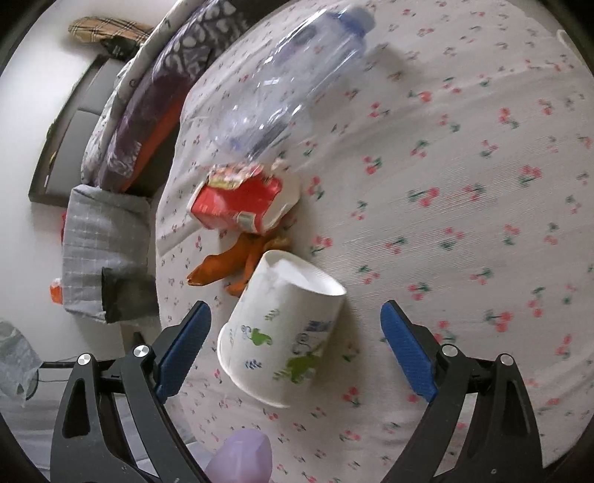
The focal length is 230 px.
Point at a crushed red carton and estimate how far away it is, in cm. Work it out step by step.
Pixel: (244, 197)
Edge pixels: (240, 230), (247, 163)
Apparent size = √((247 - 240)² + (230 - 163)²) = 67 px
True size ≈ 4.7 cm
Depth = focal length · true size / apparent size = 230 · 4.7 / 67 = 16.1 cm
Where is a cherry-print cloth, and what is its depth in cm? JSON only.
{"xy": [444, 167], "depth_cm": 10.7}
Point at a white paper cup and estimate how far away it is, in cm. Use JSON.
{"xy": [273, 339], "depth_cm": 10.5}
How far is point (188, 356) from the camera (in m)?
0.08
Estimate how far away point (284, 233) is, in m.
0.17
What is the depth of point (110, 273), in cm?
73.8
